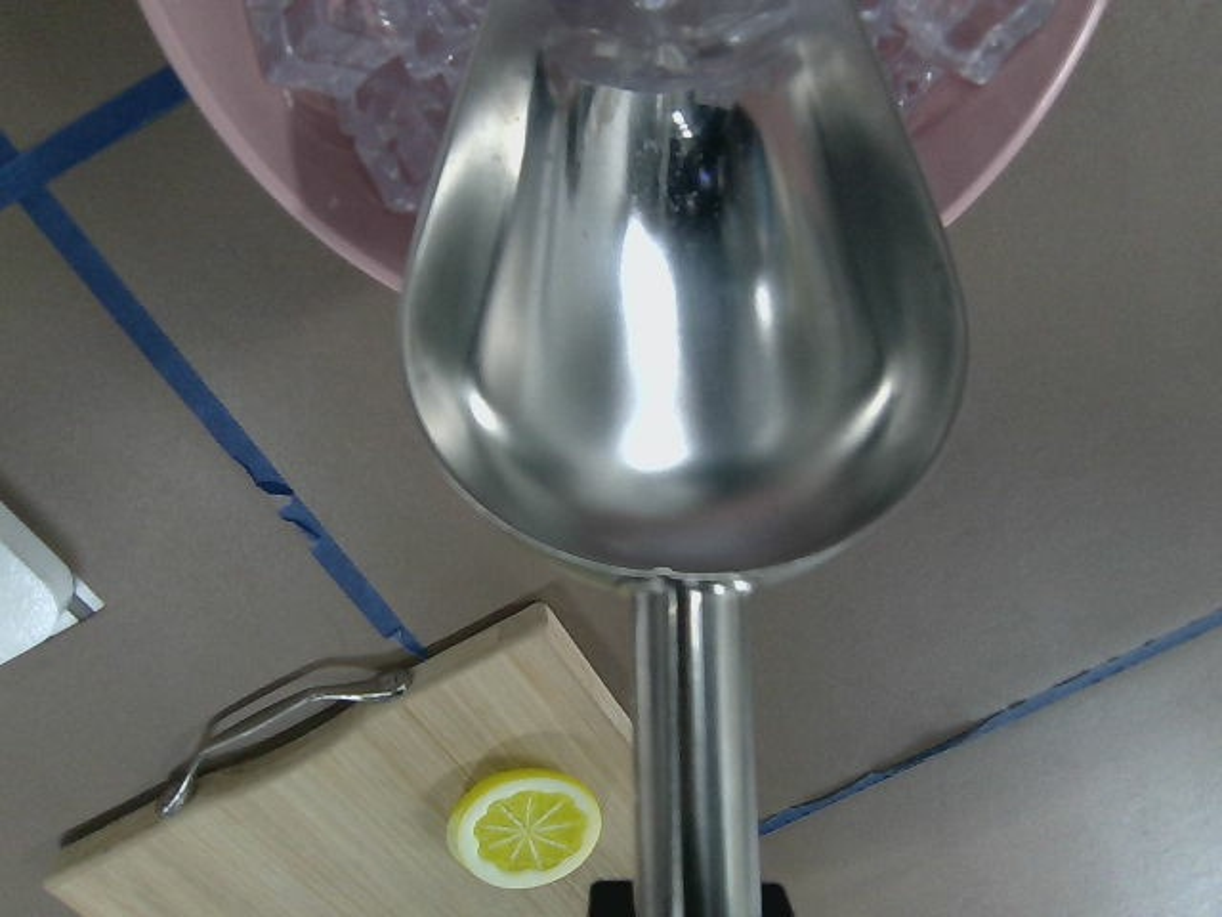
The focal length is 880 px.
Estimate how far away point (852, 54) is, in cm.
12.3
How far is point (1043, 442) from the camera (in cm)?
35.4
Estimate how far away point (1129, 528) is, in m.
0.38
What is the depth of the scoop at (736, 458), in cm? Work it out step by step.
Actual span ≈ 7.1 cm
Edge pixels: (440, 458), (930, 458)
Span in the image = 930 − 440 = 490 px
Distance from the camera = focal length × actual span / span in the image = 880 × 7.1 / 490 = 12.8 cm
